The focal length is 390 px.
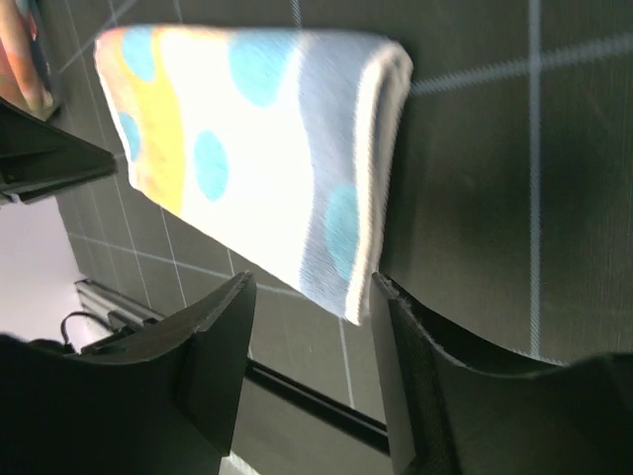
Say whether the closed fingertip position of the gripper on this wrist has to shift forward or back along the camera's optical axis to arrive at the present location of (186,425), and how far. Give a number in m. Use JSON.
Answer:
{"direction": "back", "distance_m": 0.075}

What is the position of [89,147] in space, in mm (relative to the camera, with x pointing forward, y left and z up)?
(308, 183, 72)

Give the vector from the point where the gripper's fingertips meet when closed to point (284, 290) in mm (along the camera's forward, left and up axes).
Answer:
(107, 19, -17)

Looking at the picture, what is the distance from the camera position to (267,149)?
0.196m

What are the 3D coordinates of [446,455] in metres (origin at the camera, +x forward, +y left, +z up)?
(0.069, -0.023, -0.039)

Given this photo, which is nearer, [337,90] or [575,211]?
[575,211]

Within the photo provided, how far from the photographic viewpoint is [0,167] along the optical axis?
27.6 cm

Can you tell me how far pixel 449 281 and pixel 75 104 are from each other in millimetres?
469

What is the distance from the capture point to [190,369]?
0.075 meters

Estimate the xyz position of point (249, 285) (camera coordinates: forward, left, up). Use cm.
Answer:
(13.3, 2.3, -1.7)

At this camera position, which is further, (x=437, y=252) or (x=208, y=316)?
(x=437, y=252)

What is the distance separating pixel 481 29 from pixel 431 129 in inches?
1.46

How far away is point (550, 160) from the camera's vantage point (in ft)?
0.413

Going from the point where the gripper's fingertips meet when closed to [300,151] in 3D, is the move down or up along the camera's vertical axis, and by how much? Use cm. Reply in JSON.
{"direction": "up", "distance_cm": 5.7}

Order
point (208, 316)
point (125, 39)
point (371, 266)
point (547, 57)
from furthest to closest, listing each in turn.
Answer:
point (125, 39) > point (371, 266) > point (547, 57) > point (208, 316)

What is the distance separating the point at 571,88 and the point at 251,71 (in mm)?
131

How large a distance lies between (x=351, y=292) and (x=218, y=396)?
0.302ft

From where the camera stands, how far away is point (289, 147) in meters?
0.183

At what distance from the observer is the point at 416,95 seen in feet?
0.498

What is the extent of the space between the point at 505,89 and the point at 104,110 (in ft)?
1.272

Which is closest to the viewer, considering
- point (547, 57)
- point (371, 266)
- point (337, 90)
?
point (547, 57)

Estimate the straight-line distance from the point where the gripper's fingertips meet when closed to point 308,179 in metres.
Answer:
0.055

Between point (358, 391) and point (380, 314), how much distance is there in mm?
123

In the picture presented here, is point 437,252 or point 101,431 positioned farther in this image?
point 437,252

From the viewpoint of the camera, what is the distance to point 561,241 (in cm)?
13.0

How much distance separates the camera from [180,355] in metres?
0.073

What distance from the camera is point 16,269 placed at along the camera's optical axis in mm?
676
